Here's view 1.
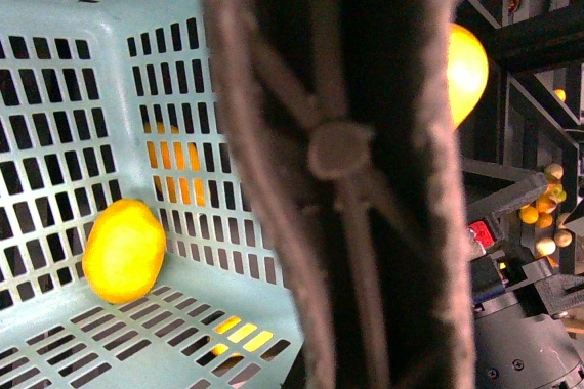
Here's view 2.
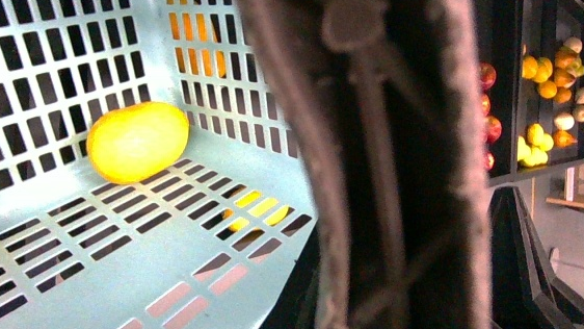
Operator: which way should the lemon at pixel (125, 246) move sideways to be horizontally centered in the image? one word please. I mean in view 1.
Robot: right
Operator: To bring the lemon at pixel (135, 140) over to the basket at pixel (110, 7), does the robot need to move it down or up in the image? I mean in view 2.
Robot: up
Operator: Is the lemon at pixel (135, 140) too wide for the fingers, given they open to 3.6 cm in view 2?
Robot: yes
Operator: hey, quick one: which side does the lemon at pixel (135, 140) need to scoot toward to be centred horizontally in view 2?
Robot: right
